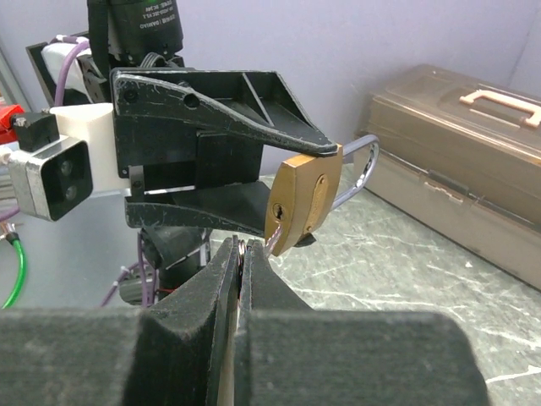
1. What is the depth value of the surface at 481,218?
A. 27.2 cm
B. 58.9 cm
B
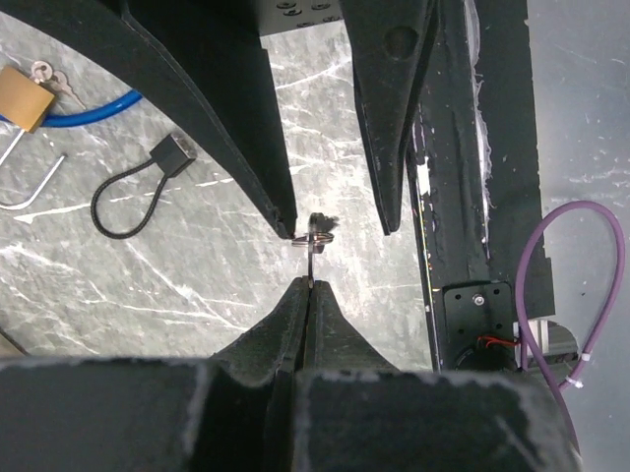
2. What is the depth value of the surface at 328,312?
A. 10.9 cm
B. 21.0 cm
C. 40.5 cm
A
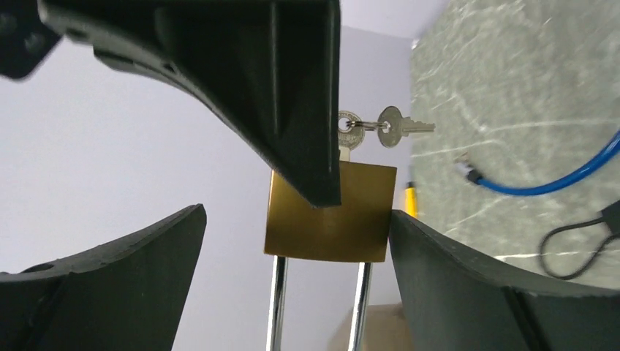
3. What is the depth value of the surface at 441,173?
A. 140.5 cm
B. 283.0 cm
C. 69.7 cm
C
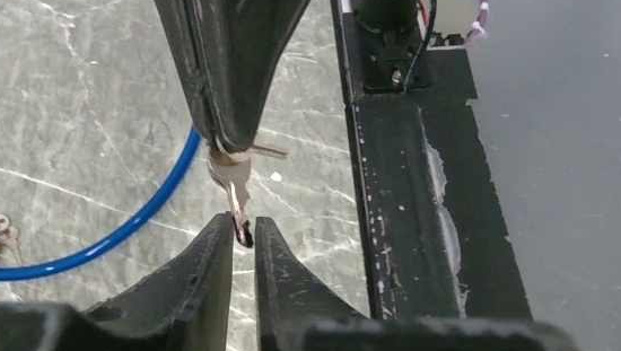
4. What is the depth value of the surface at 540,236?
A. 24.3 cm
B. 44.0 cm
B
